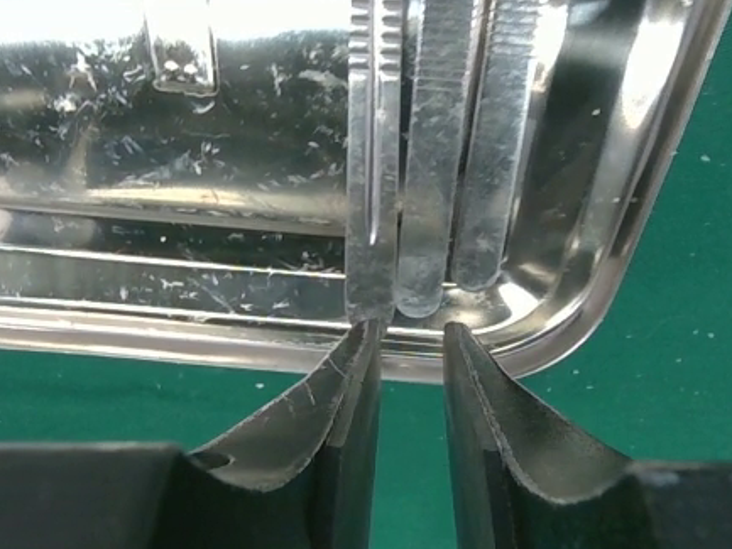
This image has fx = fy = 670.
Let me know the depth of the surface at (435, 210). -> approximately 137 mm
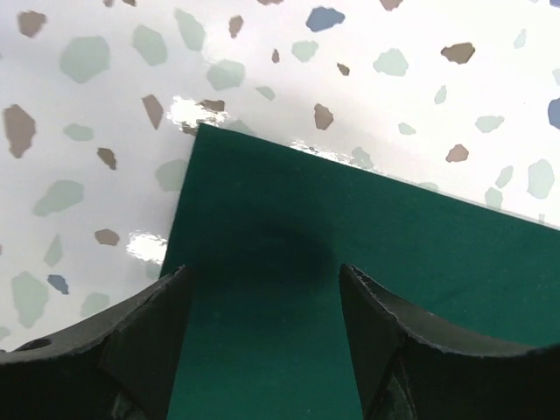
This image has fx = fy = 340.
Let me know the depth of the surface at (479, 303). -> approximately 176 mm
